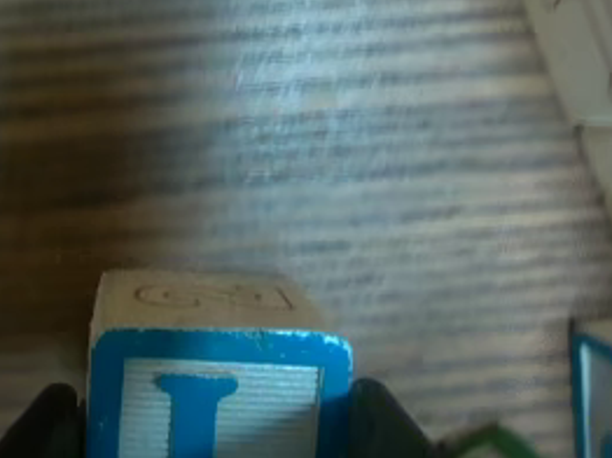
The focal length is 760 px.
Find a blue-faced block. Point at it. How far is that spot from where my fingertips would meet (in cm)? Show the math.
Where the fingertips would meet: at (193, 425), depth ≈ 9.5 cm
Blue-faced block: at (223, 372), depth ≈ 8.3 cm
Forward = object depth - fingertip depth = 8.3 - 9.5 = -1.2 cm
Right of the fingertips ≈ 0.3 cm
Down from the fingertips ≈ -1.0 cm
Total distance = sqrt(forward^2 + right^2 + down^2) = sqrt((-1.2)^2 + 0.3^2 + (-1.0)^2) = 1.6 cm
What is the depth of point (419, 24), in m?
0.115
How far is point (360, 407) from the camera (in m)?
0.085
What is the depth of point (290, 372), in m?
0.083
